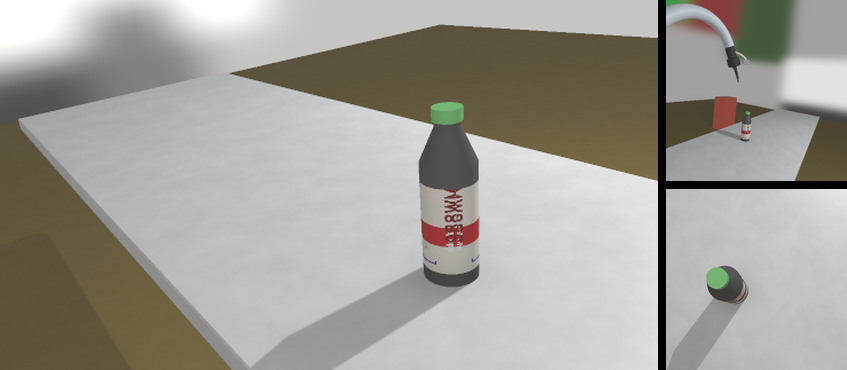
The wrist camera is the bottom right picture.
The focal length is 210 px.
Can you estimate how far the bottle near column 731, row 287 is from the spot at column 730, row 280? 13 mm
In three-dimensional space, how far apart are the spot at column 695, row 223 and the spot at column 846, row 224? 330 mm
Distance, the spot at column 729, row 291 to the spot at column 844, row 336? 265 mm
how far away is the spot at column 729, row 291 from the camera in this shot 322 mm
